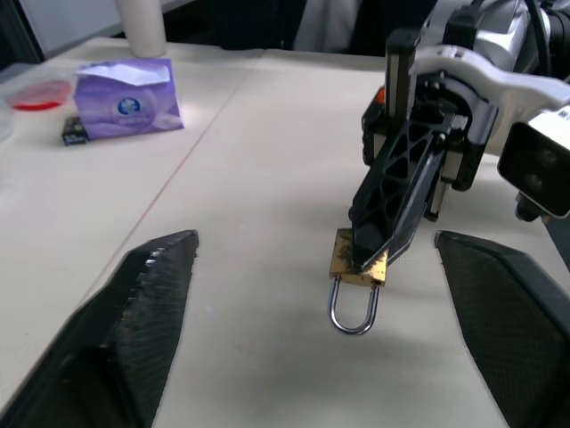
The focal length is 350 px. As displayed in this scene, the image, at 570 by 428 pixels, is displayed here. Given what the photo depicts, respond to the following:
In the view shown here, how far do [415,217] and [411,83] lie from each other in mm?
61

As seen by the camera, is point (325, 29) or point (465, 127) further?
point (325, 29)

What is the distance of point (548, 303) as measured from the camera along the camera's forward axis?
61 millimetres

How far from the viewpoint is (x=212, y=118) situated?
1.604ft

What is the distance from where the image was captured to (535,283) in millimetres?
65

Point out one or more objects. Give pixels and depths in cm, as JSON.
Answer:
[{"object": "brass padlock", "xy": [341, 264], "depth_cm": 14.6}]

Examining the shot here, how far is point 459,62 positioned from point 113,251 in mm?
284

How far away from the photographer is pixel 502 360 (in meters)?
0.071

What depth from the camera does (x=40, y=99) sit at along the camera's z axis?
51.7 centimetres

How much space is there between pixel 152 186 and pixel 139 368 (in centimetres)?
33.0

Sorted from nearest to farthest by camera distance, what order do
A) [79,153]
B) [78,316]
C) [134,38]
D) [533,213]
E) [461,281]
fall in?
[78,316], [461,281], [533,213], [79,153], [134,38]

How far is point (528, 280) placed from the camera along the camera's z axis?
6.6 centimetres

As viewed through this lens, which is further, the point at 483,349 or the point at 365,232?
the point at 365,232

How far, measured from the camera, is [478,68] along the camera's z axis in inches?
6.61

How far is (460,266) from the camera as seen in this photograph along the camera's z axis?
0.289 ft

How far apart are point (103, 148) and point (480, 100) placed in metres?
0.407

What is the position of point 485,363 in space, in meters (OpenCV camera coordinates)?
(0.044, 0.032, 0.077)

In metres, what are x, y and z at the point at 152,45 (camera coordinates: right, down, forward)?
(-0.250, -0.326, 0.669)
